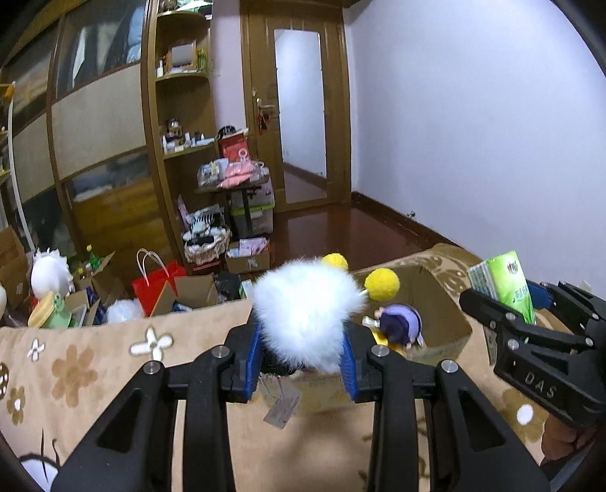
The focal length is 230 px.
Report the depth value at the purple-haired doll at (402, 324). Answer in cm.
26.4
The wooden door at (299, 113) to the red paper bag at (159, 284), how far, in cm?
167.2
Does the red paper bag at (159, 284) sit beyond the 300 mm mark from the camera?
Yes.
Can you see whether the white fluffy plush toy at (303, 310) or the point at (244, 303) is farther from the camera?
point at (244, 303)
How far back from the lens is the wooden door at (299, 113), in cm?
172.5
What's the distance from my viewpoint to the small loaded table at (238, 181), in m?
1.032
